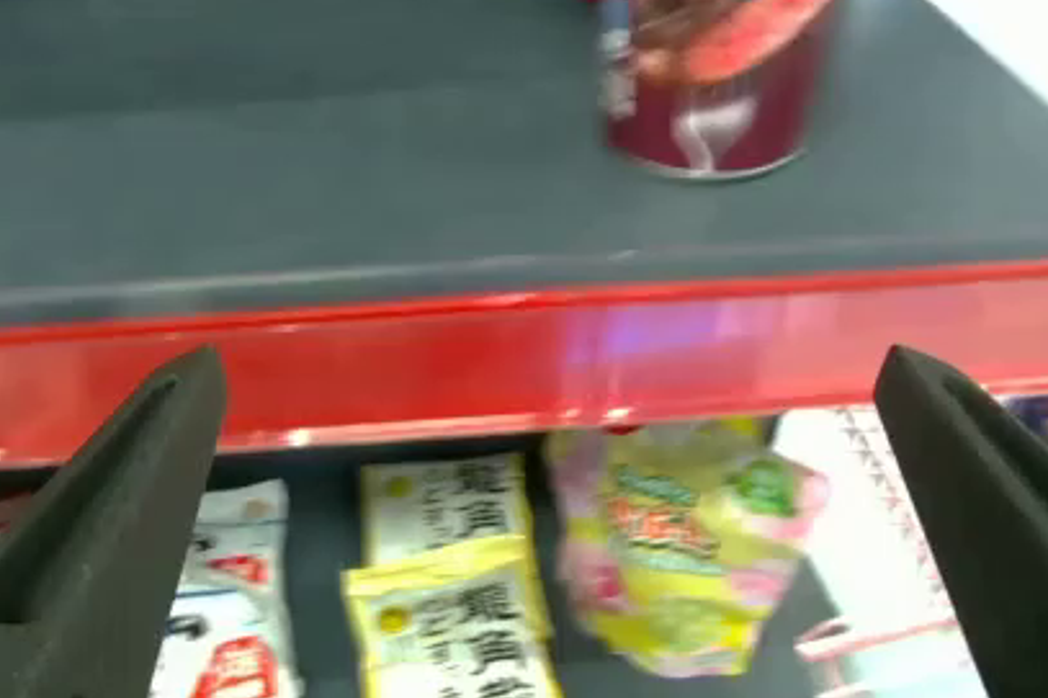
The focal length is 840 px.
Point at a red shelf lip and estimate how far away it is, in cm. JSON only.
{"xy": [665, 351], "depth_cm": 23.0}
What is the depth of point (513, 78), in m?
0.323
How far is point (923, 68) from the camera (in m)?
0.321
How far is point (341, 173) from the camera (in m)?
0.273
